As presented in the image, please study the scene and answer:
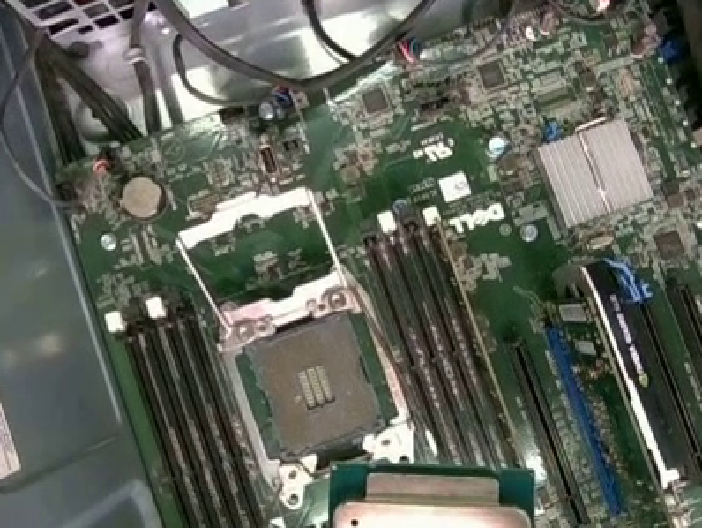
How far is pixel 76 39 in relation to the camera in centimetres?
35.7

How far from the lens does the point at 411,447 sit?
1.086 ft

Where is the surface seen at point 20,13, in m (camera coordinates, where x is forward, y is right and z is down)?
(0.343, -0.164, -0.124)

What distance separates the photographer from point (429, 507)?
0.478 feet

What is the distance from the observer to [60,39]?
13.80 inches

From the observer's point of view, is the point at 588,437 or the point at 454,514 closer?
the point at 454,514

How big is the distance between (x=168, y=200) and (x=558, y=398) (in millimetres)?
211

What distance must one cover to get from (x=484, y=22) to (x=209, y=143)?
0.148m

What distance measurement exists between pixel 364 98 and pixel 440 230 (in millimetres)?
76

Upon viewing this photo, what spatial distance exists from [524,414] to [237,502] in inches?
5.63

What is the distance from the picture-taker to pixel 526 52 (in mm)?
343

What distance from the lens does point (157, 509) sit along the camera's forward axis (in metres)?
0.333

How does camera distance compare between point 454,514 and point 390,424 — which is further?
point 390,424

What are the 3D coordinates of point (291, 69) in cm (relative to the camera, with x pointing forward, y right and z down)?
(35.9, -3.0, -10.0)

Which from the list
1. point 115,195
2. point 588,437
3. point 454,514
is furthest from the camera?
point 115,195

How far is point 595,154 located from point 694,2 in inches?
2.99

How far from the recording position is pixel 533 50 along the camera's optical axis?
343 mm

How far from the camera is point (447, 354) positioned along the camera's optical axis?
13.08 inches

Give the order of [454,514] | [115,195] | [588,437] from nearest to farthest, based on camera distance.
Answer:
[454,514] < [588,437] < [115,195]

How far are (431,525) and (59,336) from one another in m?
0.209

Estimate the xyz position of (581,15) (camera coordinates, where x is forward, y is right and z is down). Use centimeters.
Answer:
(34.3, 11.3, -12.2)

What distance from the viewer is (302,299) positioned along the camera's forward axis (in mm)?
328

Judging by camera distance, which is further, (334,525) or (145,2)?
(145,2)
